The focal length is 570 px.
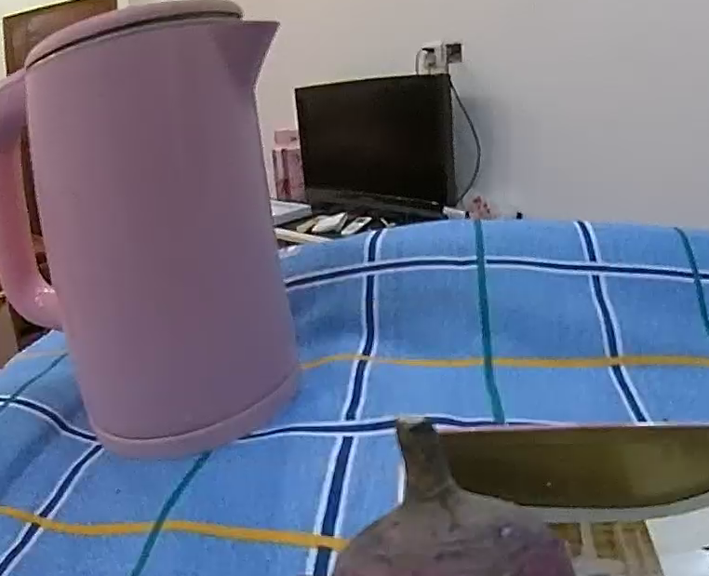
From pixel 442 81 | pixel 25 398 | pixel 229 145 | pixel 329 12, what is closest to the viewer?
pixel 229 145

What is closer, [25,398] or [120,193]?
[120,193]

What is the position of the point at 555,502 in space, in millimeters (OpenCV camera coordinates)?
(83, 87, 211)

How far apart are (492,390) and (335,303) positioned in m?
0.140

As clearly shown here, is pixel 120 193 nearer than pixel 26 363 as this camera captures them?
Yes

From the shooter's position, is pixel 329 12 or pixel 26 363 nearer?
pixel 26 363

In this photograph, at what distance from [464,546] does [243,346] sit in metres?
0.224

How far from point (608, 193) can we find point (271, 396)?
1454 millimetres

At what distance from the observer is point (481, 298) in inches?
14.58

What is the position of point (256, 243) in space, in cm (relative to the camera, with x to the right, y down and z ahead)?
(-5.3, -2.5, 30.4)

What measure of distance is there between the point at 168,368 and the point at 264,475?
0.245 ft

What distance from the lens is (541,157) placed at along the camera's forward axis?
65.23 inches

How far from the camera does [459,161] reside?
1903mm

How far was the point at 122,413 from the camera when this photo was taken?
11.32 inches

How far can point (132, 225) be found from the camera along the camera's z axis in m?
0.258

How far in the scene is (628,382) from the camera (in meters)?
0.303

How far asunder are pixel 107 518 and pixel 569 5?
1675 millimetres

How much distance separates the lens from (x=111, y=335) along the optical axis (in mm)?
274

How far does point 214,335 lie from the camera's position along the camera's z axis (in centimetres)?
28.6

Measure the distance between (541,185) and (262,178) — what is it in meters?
1.519

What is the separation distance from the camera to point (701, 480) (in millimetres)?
189

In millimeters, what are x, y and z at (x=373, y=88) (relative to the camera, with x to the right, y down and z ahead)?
(43, -709, 1930)

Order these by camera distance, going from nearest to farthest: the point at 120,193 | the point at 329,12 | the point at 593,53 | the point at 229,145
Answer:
the point at 120,193
the point at 229,145
the point at 593,53
the point at 329,12
